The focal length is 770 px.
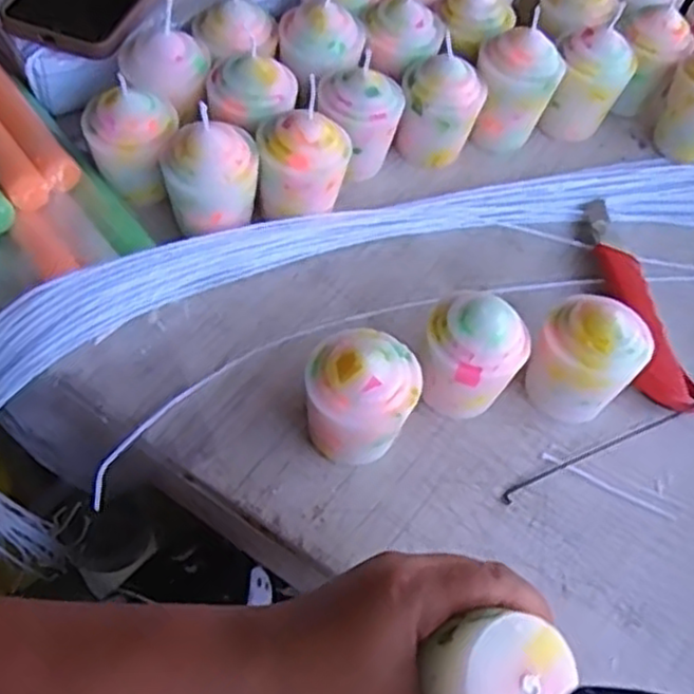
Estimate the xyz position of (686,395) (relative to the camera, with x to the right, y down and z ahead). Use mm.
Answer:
(198, 29, 459)

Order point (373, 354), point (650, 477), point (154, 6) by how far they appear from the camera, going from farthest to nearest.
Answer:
1. point (154, 6)
2. point (650, 477)
3. point (373, 354)

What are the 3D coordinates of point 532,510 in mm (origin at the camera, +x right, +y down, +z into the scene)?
(101, 90, 417)

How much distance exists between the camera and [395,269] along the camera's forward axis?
0.50m

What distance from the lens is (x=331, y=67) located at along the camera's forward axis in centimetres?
51.8

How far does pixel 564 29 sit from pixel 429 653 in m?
0.47

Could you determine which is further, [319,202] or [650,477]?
[319,202]

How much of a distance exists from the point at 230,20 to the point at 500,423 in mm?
318

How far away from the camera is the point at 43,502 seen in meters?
0.75

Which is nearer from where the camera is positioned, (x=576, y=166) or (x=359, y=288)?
(x=359, y=288)

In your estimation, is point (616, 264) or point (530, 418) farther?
point (616, 264)

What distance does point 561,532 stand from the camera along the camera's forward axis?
1.352ft

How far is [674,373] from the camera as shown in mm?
460

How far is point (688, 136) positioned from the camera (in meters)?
0.58

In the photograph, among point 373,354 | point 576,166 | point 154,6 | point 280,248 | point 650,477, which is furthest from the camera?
point 576,166

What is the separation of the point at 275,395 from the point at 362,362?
0.275 ft

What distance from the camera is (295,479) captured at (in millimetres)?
409

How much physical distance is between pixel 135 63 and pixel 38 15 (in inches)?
4.21

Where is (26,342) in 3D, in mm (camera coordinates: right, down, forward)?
(-183, -2, 430)

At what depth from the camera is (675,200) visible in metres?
0.58

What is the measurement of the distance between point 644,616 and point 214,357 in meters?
0.27

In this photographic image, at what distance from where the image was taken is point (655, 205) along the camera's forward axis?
571 mm

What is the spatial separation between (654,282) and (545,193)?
0.10 metres
